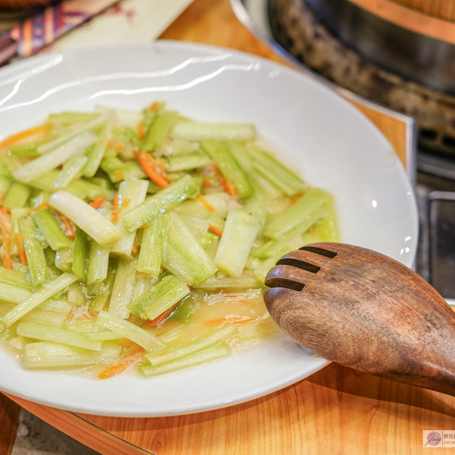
In real life, the stir-fried celery stalk located at (x=65, y=355) is about 5 cm long.
A gripper closing on the stir-fried celery stalk located at (x=65, y=355) needs an opening of about 1 cm.
Measured along its longest side, the celery leaf stalk piece located at (x=187, y=361) is about 4 cm.
A string stretched from the stir-fried celery stalk located at (x=65, y=355) to the shredded carrot located at (x=4, y=146) would measure 16 cm.
